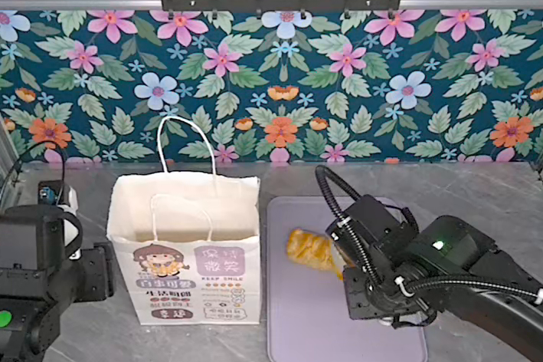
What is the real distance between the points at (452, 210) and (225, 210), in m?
0.524
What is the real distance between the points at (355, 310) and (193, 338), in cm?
38.0
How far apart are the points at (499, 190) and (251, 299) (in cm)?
62.4
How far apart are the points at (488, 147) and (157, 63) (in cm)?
73.0
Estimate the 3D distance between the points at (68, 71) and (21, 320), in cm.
71.2
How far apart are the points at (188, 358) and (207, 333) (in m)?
0.055
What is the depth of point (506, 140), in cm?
122.2
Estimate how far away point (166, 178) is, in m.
0.849
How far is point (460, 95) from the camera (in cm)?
113.4
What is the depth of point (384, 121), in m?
1.182
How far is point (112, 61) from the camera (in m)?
1.067
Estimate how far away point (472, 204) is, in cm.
116.6
